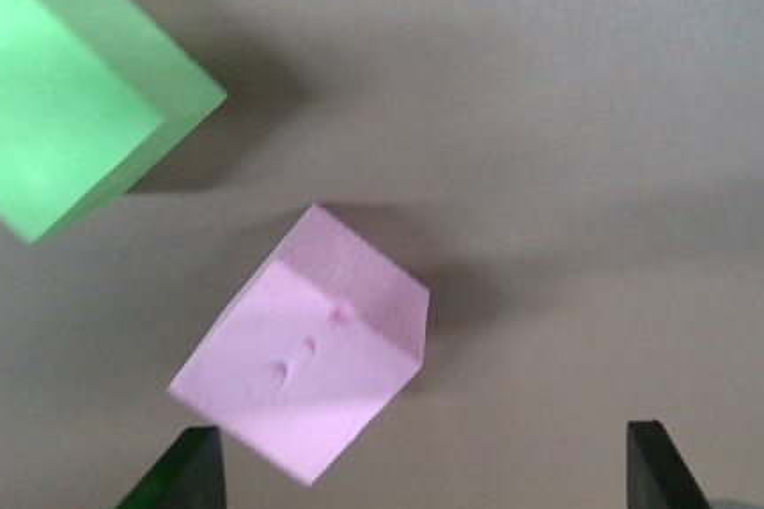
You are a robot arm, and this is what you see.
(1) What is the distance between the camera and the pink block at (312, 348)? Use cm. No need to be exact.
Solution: 23 centimetres.
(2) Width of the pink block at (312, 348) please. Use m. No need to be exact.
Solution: 0.06 metres.
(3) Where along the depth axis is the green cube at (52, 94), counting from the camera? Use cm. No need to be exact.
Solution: 20 centimetres.
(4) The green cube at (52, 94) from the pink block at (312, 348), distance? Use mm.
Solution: 110 millimetres.
